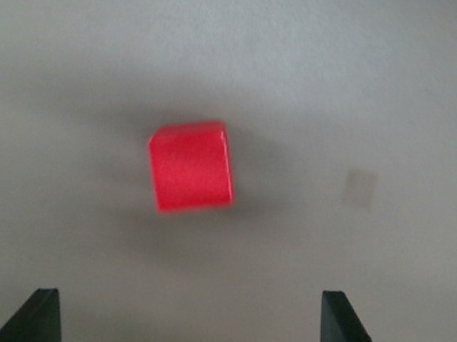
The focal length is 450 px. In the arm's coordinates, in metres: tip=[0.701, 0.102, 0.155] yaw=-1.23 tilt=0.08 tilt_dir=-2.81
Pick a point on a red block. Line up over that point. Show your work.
Red block: at (190, 166)
Spot straight below the gripper: (203, 199)
Offset right in the picture ≈ -0.008 m
Offset up in the picture ≈ 0.021 m
Picture right, in the arm's axes = (cos(yaw), sin(yaw)) = (cos(-1.23), sin(-1.23)) = (0.334, -0.942)
Picture up, in the arm's axes = (-sin(yaw), cos(yaw)) = (0.942, 0.334)
Move = offset right * picture right + offset up * picture up = -0.008 * (0.334, -0.942) + 0.021 * (0.942, 0.334) = (0.017, 0.015) m
Goal = tip + move = (0.701, 0.102) + (0.017, 0.015) = (0.718, 0.117) m
Distance to move = sqrt(0.017^2 + 0.015^2) = 0.023 m
Lined up before the move (within 0.02 m)? 0.023 >= 0.02, so no
